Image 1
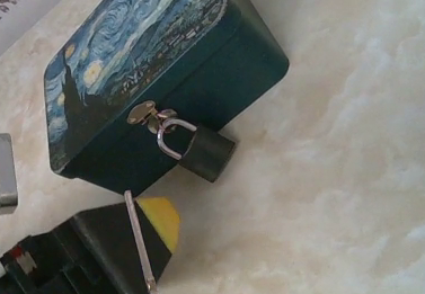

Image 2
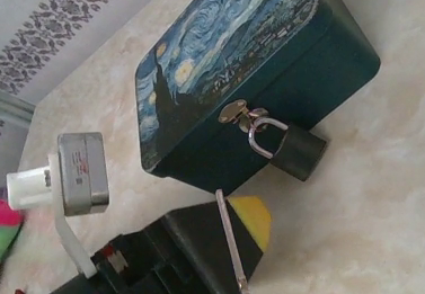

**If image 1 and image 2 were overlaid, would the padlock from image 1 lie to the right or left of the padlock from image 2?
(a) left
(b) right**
a

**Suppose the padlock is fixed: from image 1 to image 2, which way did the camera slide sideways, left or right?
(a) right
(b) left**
b

